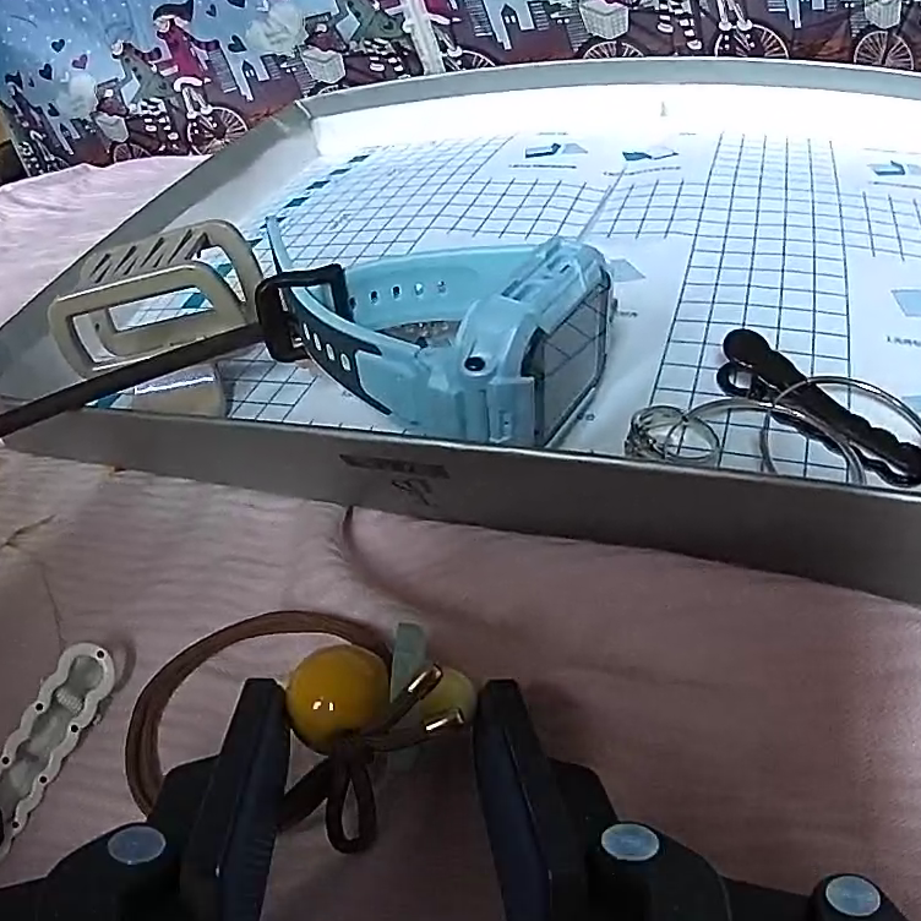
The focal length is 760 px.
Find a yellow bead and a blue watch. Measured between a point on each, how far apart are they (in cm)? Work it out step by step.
Yellow bead: at (341, 684), depth ≈ 11.3 cm
Blue watch: at (477, 345), depth ≈ 13.9 cm
Gap across the image ≈ 6.2 cm
Depth gap = 13.9 - 11.3 = 2.6 cm
Total distance = √(gap across the image² + depth gap²) = √(6.2² + 2.6²) = 6.7 cm
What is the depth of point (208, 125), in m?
0.973
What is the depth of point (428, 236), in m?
0.259
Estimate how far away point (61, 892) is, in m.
0.068
